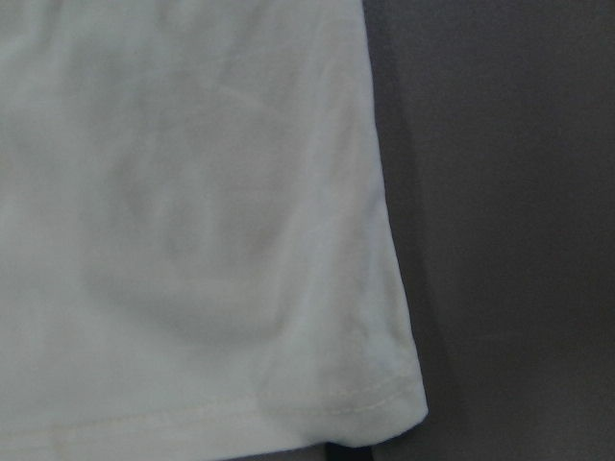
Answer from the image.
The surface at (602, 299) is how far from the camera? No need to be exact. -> 15 cm.
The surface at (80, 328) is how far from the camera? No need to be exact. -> 17 cm.
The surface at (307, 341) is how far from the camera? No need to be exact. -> 15 cm.
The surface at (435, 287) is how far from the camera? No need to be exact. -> 16 cm.
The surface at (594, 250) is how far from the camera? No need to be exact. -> 15 cm.
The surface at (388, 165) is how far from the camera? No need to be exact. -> 15 cm.
